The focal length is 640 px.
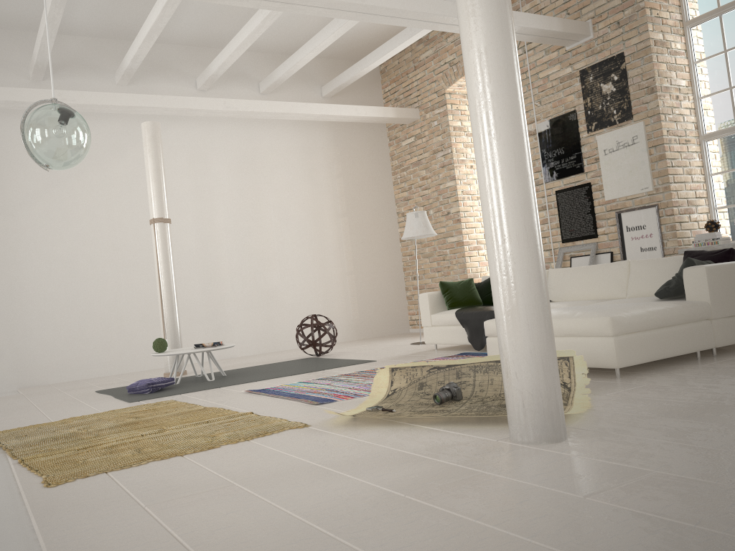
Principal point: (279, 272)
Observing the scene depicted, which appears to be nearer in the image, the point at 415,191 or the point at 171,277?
the point at 171,277

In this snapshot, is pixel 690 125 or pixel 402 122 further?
pixel 402 122

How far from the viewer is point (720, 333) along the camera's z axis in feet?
15.1

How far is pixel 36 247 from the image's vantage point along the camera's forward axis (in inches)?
335

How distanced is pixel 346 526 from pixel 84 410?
3.96 metres

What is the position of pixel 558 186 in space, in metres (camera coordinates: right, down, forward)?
(3.57, -1.10, 8.16)

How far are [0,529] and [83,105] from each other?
260 inches

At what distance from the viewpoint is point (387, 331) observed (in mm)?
10877

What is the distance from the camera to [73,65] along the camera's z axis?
8943mm

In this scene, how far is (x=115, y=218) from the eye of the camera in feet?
29.5

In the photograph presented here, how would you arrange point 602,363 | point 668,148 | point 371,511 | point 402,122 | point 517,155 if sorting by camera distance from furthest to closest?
point 402,122, point 668,148, point 602,363, point 517,155, point 371,511

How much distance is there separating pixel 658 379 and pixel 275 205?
6.82 m

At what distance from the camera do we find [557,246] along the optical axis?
825cm

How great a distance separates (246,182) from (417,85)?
327 cm

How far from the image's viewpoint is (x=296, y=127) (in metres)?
10.5

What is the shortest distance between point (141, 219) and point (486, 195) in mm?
6941

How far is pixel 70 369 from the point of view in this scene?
28.1ft

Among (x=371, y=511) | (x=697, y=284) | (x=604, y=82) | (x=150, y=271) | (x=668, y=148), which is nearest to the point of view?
(x=371, y=511)

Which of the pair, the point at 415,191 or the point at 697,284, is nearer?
the point at 697,284

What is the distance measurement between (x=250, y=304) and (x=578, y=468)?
25.0ft

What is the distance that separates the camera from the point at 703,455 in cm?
236

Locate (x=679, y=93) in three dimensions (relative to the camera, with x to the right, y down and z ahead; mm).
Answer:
(4465, -1994, 7142)

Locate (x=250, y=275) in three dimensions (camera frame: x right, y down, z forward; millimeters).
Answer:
(-448, 45, 9842)
